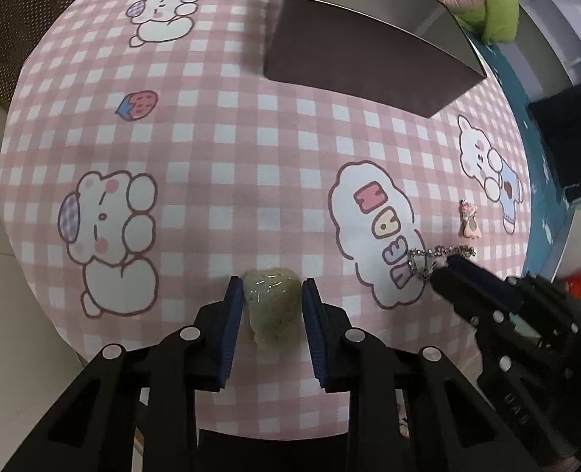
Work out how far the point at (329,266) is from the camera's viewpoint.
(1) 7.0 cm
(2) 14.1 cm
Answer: 2
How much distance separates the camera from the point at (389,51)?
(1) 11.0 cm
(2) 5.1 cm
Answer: 1
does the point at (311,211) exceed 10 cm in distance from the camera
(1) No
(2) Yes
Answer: 2
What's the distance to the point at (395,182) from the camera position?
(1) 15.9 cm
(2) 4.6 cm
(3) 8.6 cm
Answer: 1
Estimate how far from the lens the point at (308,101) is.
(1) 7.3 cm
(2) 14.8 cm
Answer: 2
